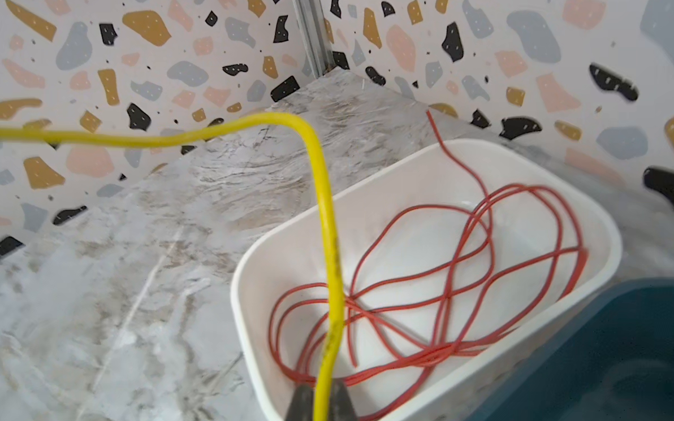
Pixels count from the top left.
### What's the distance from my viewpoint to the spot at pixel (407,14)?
0.474 m.

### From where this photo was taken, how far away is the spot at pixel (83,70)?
0.504 m.

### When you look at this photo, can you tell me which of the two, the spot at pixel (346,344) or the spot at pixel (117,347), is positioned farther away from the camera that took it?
The spot at pixel (117,347).

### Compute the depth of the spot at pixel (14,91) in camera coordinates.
0.474 m.

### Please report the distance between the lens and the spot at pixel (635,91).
0.319 m.

